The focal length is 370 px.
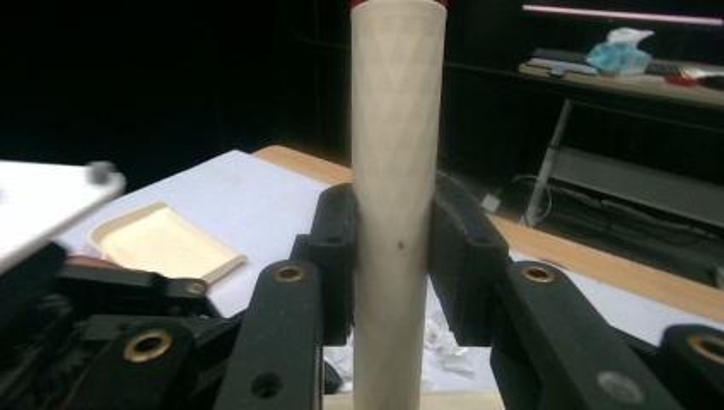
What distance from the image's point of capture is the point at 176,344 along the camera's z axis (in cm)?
6.0

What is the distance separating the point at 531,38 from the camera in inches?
50.86

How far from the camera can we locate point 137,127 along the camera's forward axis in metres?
0.972

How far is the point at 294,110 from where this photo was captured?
156.6cm

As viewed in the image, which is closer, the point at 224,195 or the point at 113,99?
the point at 224,195

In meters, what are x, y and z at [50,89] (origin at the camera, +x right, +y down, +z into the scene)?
(-0.668, -0.251, 0.792)

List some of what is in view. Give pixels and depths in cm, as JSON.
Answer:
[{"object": "cream shaft", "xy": [397, 212], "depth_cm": 9.2}]

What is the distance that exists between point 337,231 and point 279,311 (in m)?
0.025

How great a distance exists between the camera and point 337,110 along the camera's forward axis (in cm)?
151.4

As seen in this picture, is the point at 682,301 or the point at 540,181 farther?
the point at 540,181

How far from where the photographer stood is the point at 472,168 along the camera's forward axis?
6.156 ft

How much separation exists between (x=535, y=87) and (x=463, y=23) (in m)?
0.494

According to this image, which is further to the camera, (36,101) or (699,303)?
(36,101)

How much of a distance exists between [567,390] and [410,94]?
0.064 m

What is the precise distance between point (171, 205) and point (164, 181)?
75mm

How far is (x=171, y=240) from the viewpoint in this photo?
1.450 feet

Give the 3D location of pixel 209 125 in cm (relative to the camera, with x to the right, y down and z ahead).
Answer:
(-48.4, -25.8, 118.3)

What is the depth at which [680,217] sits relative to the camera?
1532 millimetres
